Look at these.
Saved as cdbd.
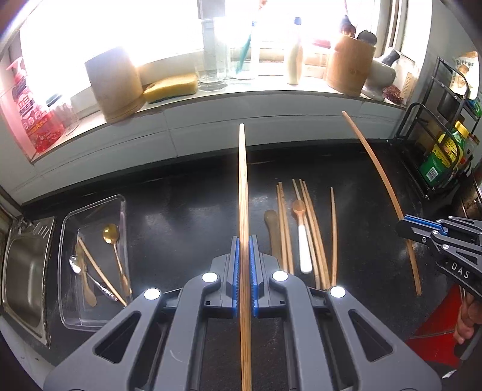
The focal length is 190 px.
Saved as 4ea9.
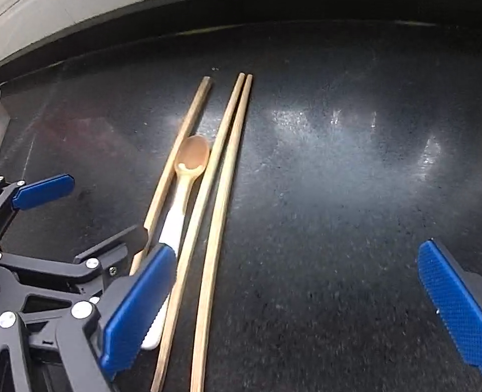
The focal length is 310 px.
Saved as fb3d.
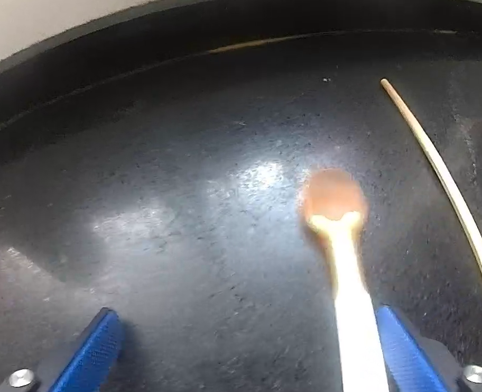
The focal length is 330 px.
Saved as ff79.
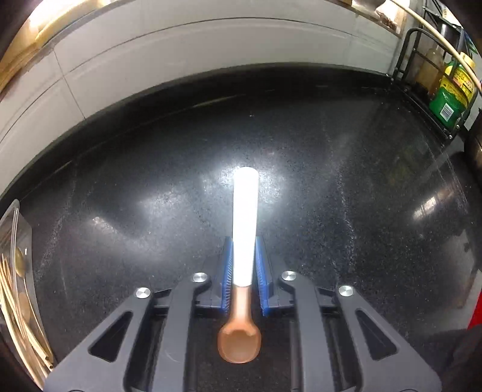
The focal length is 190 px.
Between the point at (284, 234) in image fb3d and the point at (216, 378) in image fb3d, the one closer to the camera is the point at (216, 378) in image fb3d.
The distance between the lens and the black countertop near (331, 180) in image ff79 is 159 millimetres.
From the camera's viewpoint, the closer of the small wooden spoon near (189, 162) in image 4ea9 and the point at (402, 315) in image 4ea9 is the point at (402, 315) in image 4ea9.
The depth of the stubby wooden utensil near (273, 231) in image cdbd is 328 millimetres.
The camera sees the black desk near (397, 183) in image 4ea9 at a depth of 163 millimetres.
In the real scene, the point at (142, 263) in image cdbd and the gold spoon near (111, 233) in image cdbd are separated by 96 millimetres, point to point.
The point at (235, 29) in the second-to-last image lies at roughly 198 millimetres from the camera.
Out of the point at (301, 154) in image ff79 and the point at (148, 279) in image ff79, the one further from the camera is the point at (301, 154) in image ff79.
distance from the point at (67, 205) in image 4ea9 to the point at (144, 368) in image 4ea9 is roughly 151 millimetres
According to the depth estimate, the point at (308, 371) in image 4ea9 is 147 millimetres from the camera.
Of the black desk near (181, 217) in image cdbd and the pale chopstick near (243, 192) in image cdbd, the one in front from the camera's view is the pale chopstick.
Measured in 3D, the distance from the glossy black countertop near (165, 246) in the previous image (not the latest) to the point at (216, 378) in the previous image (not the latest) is 56 millimetres.
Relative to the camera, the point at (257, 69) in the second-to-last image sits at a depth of 190 millimetres.
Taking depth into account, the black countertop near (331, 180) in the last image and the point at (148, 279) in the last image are 176 millimetres apart.
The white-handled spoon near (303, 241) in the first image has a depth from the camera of 314 millimetres.
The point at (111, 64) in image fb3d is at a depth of 187 millimetres.
